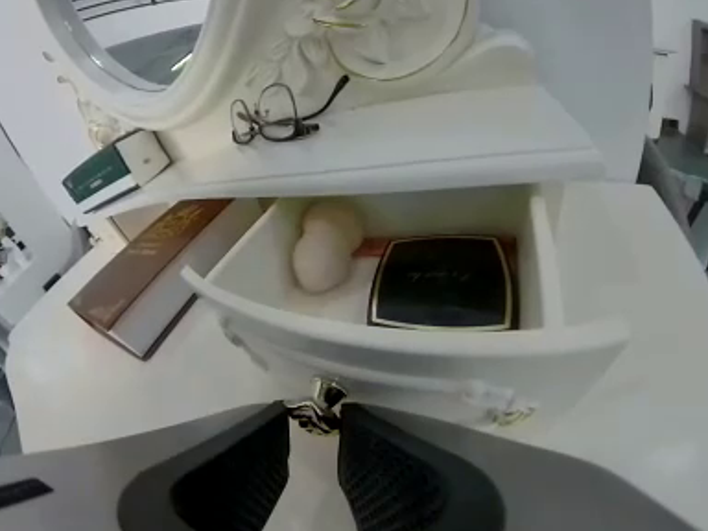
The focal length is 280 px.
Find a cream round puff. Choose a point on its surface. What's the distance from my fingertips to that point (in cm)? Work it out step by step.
Where the fingertips would meet: pixel (300, 395), depth ≈ 10.7 cm
Cream round puff: pixel (327, 249), depth ≈ 19.1 cm
Ahead = object depth - fingertip depth = 19.1 - 10.7 = 8.4 cm
Right of the fingertips ≈ 1.4 cm
Down from the fingertips ≈ -6.4 cm
Straight-line distance = √(ahead² + right² + down²) = √(8.4² + 1.4² + (-6.4)²) = 10.7 cm
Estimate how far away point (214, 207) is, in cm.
29.6
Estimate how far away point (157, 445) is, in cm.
6.4
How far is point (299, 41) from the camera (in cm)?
20.1
